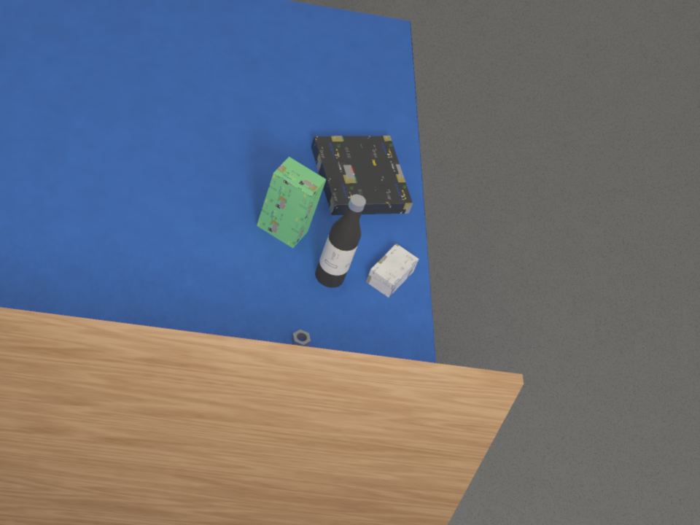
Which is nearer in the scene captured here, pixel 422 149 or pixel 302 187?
pixel 302 187

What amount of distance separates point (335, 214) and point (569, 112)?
61.77 inches

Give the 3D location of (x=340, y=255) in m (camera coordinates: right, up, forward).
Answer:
(-0.019, 0.013, 3.537)

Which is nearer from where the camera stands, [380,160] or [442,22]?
[380,160]

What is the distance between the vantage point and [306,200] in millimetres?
3548

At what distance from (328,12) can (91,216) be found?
0.866m

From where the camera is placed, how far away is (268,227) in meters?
3.652

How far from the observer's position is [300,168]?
3574 mm

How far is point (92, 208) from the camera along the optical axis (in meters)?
3.590

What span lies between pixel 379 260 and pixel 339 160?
0.915 feet

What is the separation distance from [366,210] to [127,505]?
842mm

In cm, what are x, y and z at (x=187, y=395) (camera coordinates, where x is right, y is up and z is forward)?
(-27.2, -22.2, 302.8)

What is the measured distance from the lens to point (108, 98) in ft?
12.443

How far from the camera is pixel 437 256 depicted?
4.651 m

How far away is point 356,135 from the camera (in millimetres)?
3857

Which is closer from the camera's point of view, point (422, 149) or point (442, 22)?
point (422, 149)

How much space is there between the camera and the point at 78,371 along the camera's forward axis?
9.739 feet
